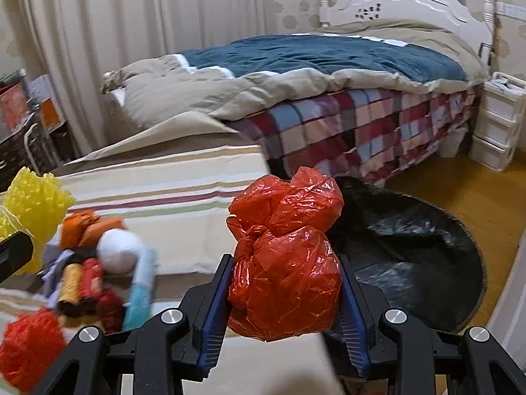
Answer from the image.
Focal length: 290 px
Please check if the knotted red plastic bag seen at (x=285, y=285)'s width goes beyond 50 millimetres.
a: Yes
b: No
b
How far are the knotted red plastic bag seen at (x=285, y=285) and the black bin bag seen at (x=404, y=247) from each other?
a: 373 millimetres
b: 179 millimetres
a
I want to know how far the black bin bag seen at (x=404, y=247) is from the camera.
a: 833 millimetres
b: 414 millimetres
b
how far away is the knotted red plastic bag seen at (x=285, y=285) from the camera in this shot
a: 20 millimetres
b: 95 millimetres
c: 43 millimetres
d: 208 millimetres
b
